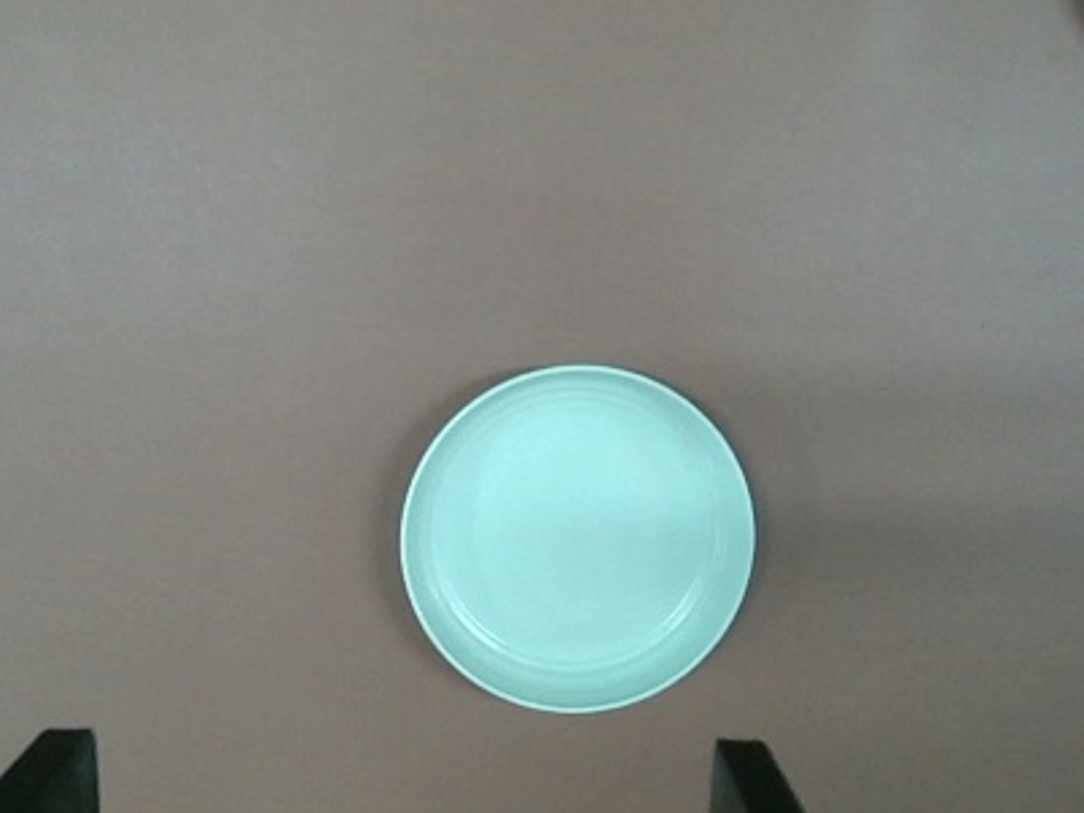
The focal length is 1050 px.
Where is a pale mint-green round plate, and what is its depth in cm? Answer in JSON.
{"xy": [576, 531], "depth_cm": 60.6}
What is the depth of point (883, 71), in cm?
58.6
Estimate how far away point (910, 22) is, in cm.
58.3
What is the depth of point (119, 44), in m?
0.573
